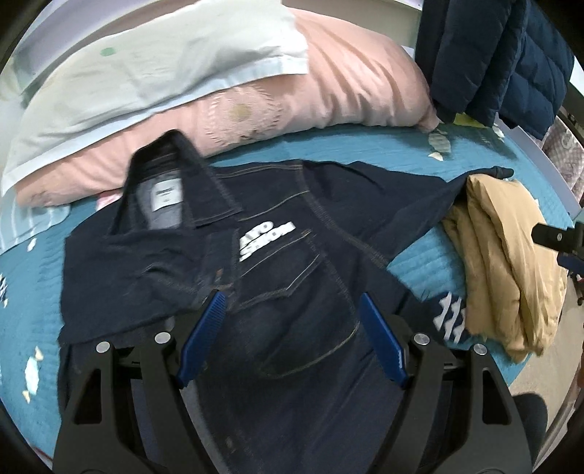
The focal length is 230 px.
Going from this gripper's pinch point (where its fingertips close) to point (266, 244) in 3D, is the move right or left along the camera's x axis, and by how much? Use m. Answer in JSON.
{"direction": "left", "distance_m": 0.028}

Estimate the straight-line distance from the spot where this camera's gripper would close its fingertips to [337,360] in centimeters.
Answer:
10.3

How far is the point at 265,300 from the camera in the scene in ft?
0.736

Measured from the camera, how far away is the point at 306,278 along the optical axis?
9.00 inches

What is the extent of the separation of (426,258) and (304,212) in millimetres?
177

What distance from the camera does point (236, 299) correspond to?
22.7 centimetres

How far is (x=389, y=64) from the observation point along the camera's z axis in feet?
0.944

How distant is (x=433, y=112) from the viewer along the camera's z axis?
33.8 centimetres

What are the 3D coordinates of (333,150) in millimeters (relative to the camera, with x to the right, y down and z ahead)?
(75, -155, 379)

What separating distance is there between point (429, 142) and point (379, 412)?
527 millimetres

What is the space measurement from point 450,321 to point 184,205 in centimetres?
38.9

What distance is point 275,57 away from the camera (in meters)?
0.238

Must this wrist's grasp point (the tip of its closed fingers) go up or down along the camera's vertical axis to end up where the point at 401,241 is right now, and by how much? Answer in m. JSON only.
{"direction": "up", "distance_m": 0.030}

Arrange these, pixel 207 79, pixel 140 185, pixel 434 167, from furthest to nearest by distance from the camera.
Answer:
1. pixel 434 167
2. pixel 140 185
3. pixel 207 79

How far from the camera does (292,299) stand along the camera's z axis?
22.2cm

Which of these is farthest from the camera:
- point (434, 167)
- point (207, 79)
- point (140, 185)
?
point (434, 167)

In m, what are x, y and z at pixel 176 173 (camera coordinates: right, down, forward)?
(-0.190, -0.103, 0.325)

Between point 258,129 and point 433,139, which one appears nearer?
point 258,129

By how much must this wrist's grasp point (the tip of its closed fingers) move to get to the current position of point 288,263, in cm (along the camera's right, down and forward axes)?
(-0.3, -0.6, 10.9)

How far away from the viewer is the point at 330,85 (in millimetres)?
295

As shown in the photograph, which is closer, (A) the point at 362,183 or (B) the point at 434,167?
(A) the point at 362,183

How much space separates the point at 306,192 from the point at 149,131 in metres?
0.276

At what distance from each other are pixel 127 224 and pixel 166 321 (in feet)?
0.574

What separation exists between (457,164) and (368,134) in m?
0.221

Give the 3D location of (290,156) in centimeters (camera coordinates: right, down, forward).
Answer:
(-0.3, -13.7, 36.7)

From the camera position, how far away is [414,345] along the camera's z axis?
6.8 cm

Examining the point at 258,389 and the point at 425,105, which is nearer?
the point at 258,389
